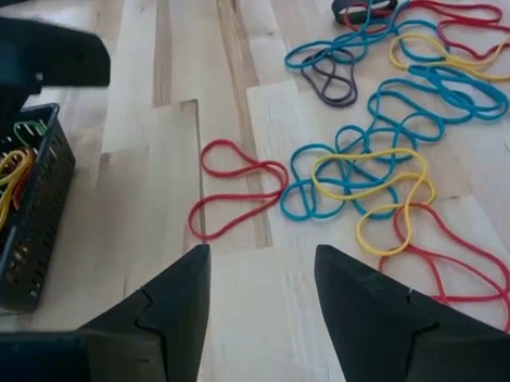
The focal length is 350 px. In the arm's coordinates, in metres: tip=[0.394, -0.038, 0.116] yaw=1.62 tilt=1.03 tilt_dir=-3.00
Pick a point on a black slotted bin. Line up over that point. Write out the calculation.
Black slotted bin: at (13, 294)
Where the gripper would land: (282, 352)
Offset right in the picture ≈ -0.150 m
Offset up in the picture ≈ 0.029 m
Picture right, in the arm's axes = (cos(yaw), sin(yaw)) = (cos(1.62), sin(1.62)) = (-0.049, 0.999)
Picture up, in the arm's axes = (-sin(yaw), cos(yaw)) = (-0.999, -0.049)
Move = offset right * picture right + offset up * picture up = -0.150 * (-0.049, 0.999) + 0.029 * (-0.999, -0.049) = (-0.022, -0.151) m
New position = tip + move = (0.394, -0.038) + (-0.022, -0.151) = (0.372, -0.189) m
Length of the move = sqrt((-0.022)^2 + (-0.151)^2) = 0.153 m
Lined up to begin with (within 0.02 m)? 0.153 >= 0.02, so no
